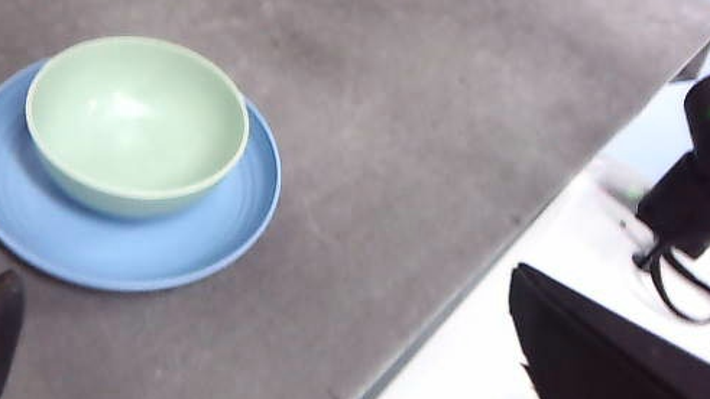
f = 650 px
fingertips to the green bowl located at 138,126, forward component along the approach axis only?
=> 33.2 cm
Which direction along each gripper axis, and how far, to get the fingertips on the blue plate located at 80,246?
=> 11.5 cm left, 13.5 cm down, 24.1 cm forward
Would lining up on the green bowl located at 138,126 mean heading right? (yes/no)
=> No
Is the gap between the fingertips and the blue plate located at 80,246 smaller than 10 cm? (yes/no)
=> No
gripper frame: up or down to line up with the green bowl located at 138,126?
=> Down
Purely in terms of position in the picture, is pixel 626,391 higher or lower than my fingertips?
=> Lower
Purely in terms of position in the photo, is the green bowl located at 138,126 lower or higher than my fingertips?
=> Higher
